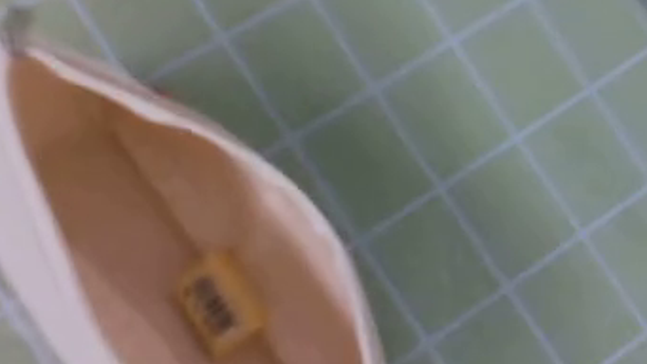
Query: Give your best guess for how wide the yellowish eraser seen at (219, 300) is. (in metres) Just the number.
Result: 0.03
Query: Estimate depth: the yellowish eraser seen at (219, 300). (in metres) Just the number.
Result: 0.43
